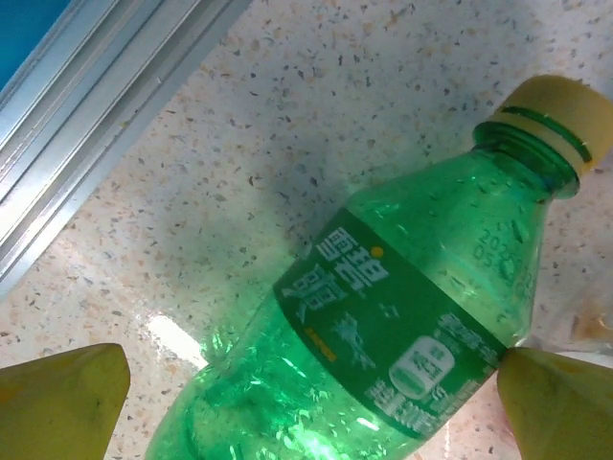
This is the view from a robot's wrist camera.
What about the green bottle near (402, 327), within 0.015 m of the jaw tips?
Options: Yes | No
No
